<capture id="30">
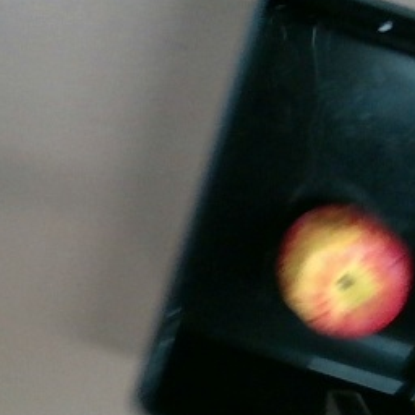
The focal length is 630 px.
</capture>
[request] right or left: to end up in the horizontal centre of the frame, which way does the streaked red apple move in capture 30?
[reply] left
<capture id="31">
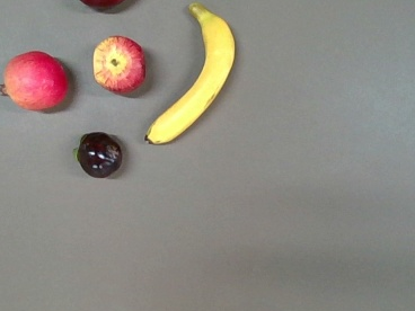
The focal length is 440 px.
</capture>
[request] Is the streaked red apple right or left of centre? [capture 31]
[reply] left
